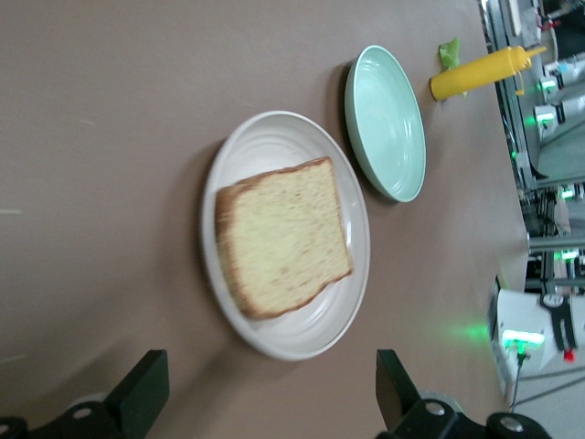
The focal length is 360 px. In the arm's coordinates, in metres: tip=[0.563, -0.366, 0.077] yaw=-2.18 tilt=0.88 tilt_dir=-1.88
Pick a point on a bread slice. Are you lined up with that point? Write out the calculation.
Bread slice: at (279, 229)
Where the gripper would land if lowered vertically: (172, 337)
Offset right in the picture ≈ 0.079 m
Offset up in the picture ≈ 0.075 m
Picture right, in the arm's axes = (cos(yaw), sin(yaw)) = (cos(-2.18), sin(-2.18)) = (-0.572, -0.820)
Picture up, in the arm's axes = (-sin(yaw), cos(yaw)) = (0.820, -0.572)
Move = offset right × picture right + offset up × picture up = 0.079 × (-0.572, -0.820) + 0.075 × (0.820, -0.572) = (0.016, -0.108) m
Target = tip + move = (0.563, -0.366) + (0.016, -0.108) = (0.579, -0.474) m
Distance to move = √(0.016² + (-0.108)²) = 0.109 m
Lined up (within 0.02 m)? 0.109 ≥ 0.02, so no
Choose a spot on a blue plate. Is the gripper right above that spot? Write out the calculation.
Blue plate: at (382, 114)
Where the gripper would land if lowered vertically: (172, 337)
Offset right in the picture ≈ 0.301 m
Offset up in the picture ≈ 0.250 m
Picture right, in the arm's axes = (cos(yaw), sin(yaw)) = (cos(-2.18), sin(-2.18)) = (-0.572, -0.820)
Picture up, in the arm's axes = (-sin(yaw), cos(yaw)) = (0.820, -0.572)
Move = offset right × picture right + offset up × picture up = 0.301 × (-0.572, -0.820) + 0.250 × (0.820, -0.572) = (0.033, -0.390) m
Target = tip + move = (0.563, -0.366) + (0.033, -0.390) = (0.596, -0.756) m
Distance to move = √(0.033² + (-0.390)²) = 0.391 m
Lined up (within 0.02 m)? 0.391 ≥ 0.02, so no
